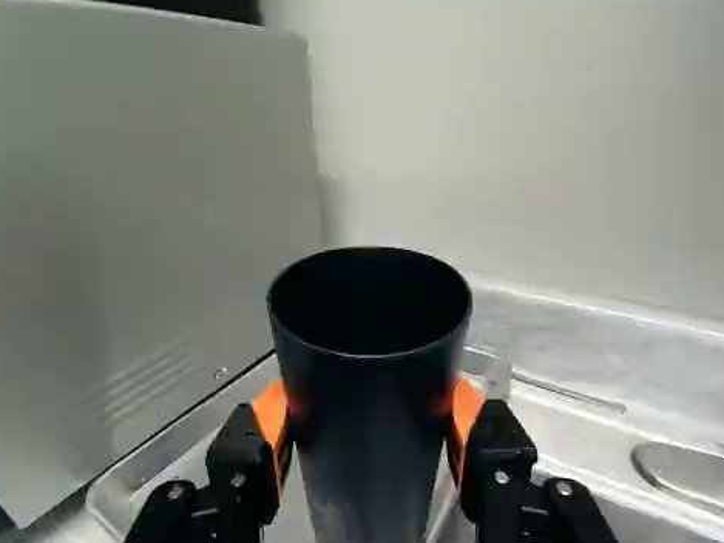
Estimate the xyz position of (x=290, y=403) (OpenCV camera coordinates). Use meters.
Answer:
(-0.025, 0.046, 0.125)

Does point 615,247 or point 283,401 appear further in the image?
point 615,247

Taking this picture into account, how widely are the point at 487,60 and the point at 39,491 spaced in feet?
1.602

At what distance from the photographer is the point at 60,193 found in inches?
8.67

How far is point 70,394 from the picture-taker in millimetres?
236

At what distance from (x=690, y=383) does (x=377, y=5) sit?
0.467 meters

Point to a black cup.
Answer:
(366,398)

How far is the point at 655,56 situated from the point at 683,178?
9.7 centimetres

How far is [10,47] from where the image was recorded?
7.65 inches

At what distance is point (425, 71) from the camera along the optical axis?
1.289ft

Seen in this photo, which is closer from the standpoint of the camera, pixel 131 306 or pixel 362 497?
pixel 362 497

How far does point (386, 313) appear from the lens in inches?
6.52

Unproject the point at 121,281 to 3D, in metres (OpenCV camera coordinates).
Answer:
(-0.165, 0.008, 0.255)

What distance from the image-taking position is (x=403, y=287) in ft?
0.523

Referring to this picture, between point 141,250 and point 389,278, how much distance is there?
0.647 feet

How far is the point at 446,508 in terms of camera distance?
0.756ft

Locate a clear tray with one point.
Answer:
(189, 452)

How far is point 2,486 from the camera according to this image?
20.8cm

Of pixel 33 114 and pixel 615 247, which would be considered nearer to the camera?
pixel 33 114
